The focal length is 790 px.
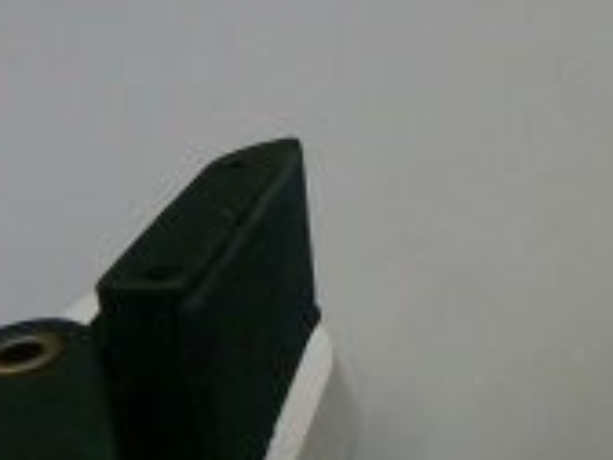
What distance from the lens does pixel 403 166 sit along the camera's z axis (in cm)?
26.6

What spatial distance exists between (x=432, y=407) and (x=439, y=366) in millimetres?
12

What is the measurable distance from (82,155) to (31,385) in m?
0.235

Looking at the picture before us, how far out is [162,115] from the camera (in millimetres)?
308

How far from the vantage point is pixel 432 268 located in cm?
23.2

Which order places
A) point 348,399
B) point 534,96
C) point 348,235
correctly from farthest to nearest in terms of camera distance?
point 534,96 → point 348,235 → point 348,399

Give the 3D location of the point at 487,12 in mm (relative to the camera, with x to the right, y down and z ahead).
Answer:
(75, -90, 322)

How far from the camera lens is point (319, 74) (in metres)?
0.311

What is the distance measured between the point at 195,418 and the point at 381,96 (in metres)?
0.227

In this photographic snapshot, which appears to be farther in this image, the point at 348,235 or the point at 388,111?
the point at 388,111

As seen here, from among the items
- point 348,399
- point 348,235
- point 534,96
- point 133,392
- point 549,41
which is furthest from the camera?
point 549,41

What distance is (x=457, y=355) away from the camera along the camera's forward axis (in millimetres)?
210

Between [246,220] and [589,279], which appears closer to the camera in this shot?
[246,220]

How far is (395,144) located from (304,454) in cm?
13.4

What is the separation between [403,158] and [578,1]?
118 millimetres

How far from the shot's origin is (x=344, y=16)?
0.337 m

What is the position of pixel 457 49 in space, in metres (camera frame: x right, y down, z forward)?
(0.059, -0.071, 0.307)

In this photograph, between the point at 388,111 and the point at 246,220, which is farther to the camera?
the point at 388,111

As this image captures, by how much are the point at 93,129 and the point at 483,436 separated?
0.188 m

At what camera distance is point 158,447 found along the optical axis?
0.275 ft

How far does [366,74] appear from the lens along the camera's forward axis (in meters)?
0.305

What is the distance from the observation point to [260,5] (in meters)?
0.354

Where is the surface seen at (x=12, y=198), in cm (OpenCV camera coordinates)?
(-9.4, -1.0, 28.9)
